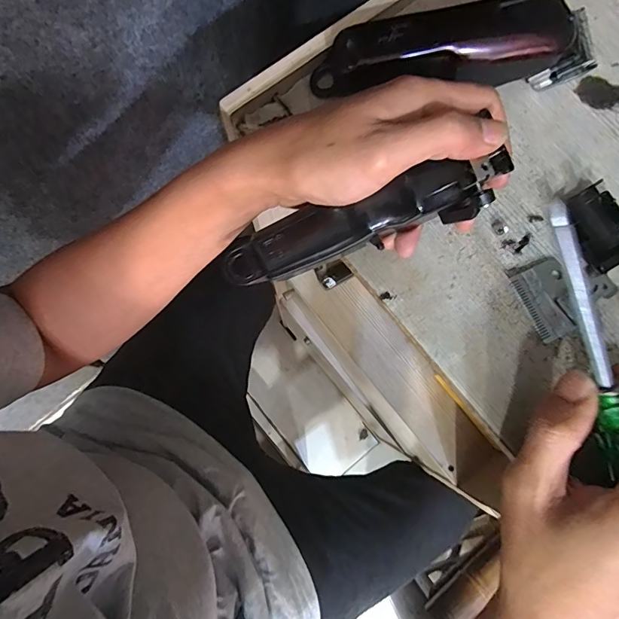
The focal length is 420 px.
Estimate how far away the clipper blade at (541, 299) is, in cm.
26.8
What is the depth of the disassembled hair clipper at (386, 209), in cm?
26.0
